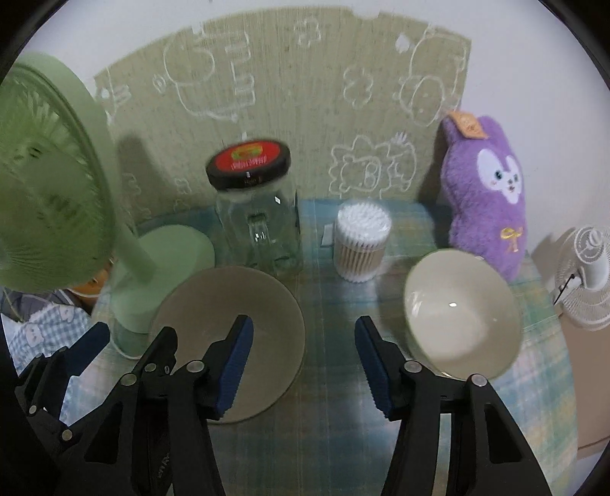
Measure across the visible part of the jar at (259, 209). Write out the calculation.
Physical size ≈ 6.7 cm
Edges: (218, 217), (297, 203)
Size in pixels = √((297 - 218)² + (217 - 203)²) = 80 px
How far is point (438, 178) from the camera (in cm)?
29.8
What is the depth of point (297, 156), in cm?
28.5
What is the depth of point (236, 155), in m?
0.175
